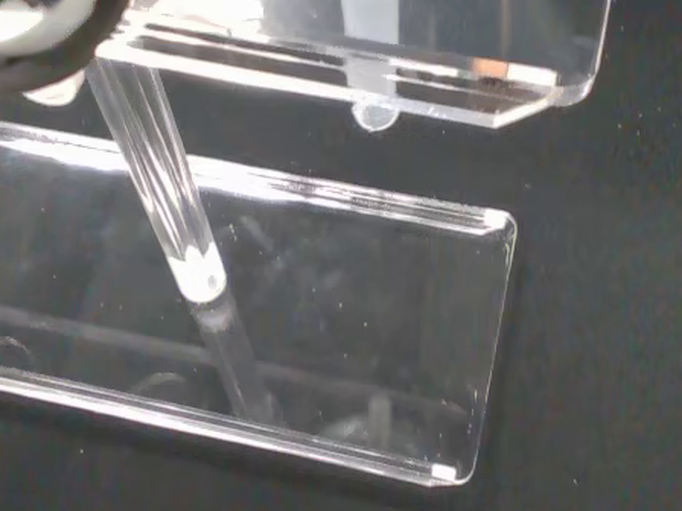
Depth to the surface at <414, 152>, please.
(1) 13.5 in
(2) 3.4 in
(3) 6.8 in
1

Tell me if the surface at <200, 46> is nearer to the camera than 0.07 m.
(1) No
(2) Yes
1

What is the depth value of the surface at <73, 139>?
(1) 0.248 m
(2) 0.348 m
2

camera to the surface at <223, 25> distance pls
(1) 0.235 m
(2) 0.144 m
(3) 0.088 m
2

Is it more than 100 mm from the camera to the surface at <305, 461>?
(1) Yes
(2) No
1

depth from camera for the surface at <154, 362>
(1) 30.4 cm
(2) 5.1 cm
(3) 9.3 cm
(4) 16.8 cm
1

